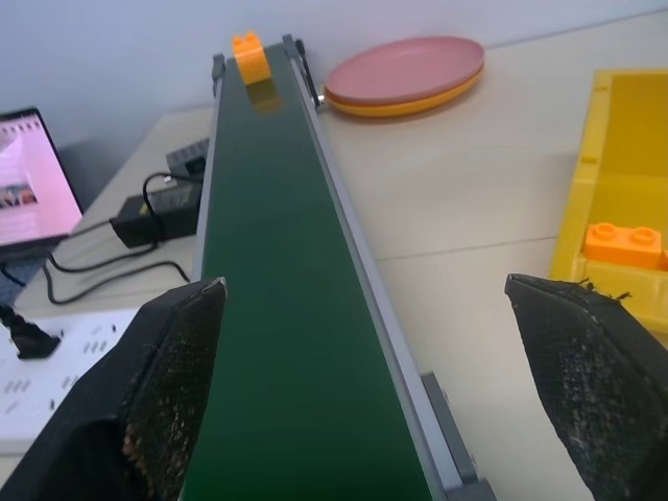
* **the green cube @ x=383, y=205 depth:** no green cube in view
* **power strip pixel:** x=63, y=350
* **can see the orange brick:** yes
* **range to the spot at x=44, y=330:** 302 millimetres
